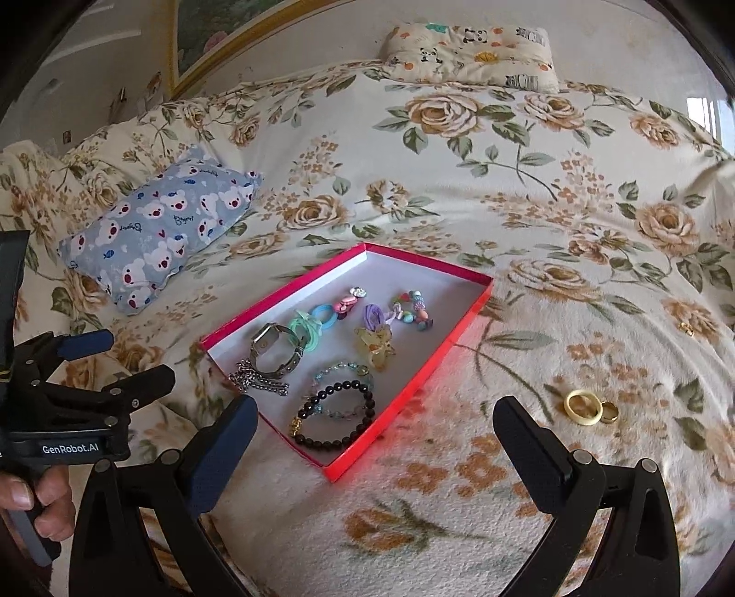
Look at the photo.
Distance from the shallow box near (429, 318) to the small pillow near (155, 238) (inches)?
23.5
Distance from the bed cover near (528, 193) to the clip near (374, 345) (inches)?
18.8
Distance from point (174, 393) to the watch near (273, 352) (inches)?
5.8
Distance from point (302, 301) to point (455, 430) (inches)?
9.6
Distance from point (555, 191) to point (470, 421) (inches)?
20.3
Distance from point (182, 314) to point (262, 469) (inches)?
13.6
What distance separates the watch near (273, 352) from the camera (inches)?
11.1
